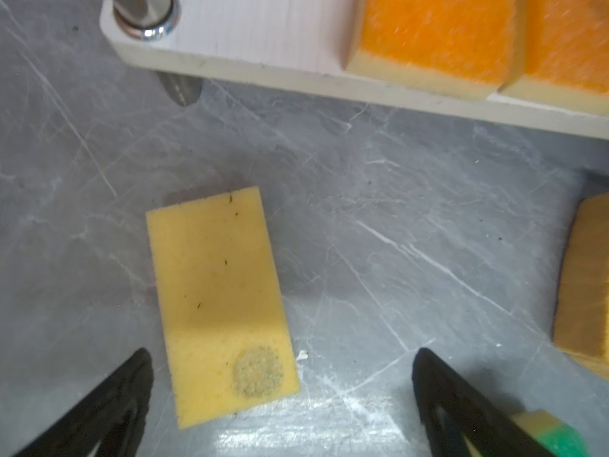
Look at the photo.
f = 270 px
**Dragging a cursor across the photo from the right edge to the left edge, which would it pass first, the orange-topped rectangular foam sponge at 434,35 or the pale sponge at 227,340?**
the orange-topped rectangular foam sponge

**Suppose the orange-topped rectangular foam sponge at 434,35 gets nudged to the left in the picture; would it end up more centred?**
yes

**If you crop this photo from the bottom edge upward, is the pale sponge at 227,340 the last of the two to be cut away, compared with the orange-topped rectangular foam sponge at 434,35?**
no

